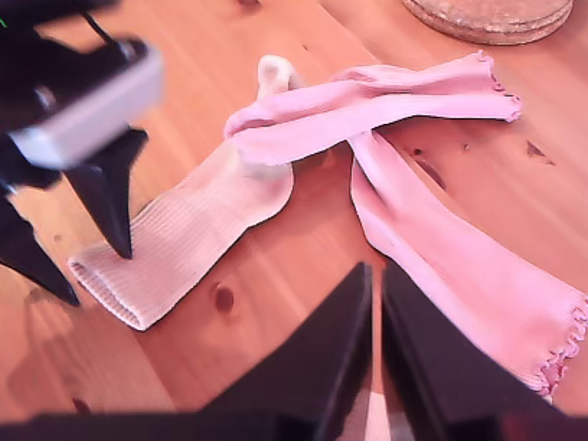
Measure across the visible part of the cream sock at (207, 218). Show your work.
Physical size ≈ 14.0 cm
Edge pixels: (100, 300), (276, 166)
Apparent size = sqrt((276 - 100)^2 + (300 - 166)^2) = 221 px
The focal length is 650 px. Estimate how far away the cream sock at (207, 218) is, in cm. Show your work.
Distance from the camera = focal length * physical size / apparent size = 650 * 14.0 / 221 = 41.2 cm
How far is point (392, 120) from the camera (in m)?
0.494
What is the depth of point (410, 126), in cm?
52.3
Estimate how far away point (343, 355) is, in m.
0.092
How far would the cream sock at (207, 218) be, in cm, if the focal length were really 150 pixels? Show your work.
Distance from the camera = focal length * physical size / apparent size = 150 * 14.0 / 221 = 9.5 cm
